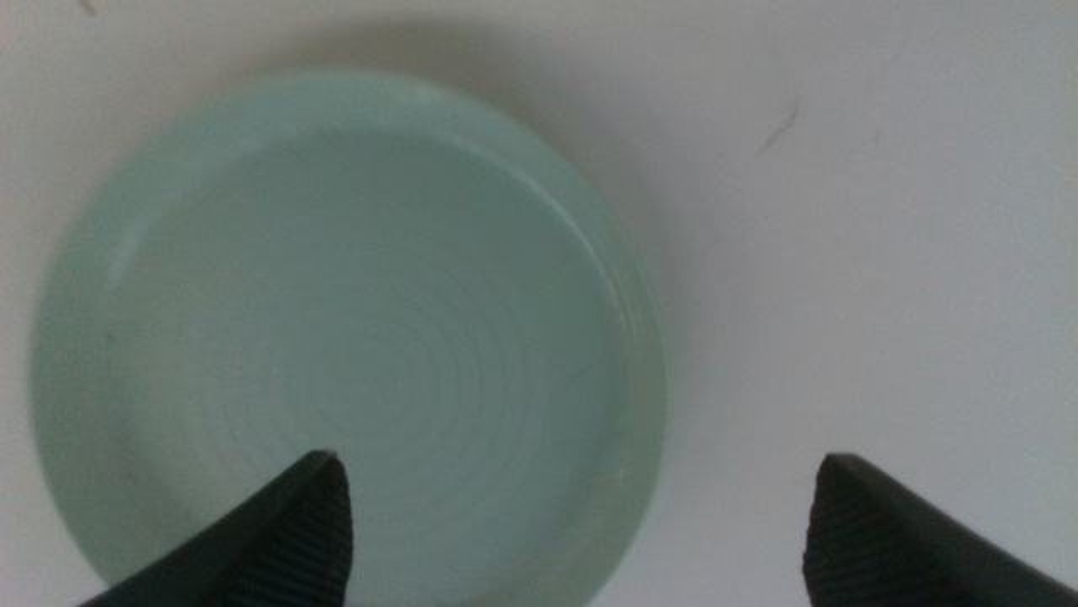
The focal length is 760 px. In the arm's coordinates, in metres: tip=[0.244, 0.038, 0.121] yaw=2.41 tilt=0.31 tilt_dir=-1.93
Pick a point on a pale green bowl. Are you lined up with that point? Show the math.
Pale green bowl: at (346, 338)
Spot straight below the gripper: (604, 381)
Gap right in the picture ≈ -0.079 m
Gap up in the picture ≈ 0.013 m
Picture right, in the arm's axes = (cos(yaw), sin(yaw)) = (cos(2.41), sin(2.41)) = (-0.744, 0.668)
Picture up, in the arm's axes = (-sin(yaw), cos(yaw)) = (-0.668, -0.744)
Move = gap right × picture right + gap up × picture up = -0.079 × (-0.744, 0.668) + 0.013 × (-0.668, -0.744) = (0.050, -0.062) m
Target = tip + move = (0.244, 0.038) + (0.050, -0.062) = (0.294, -0.024) m
Length of the move = √(0.050² + (-0.062)²) = 0.080 m
Lined up (within 0.02 m)? 0.080 ≥ 0.02, so no
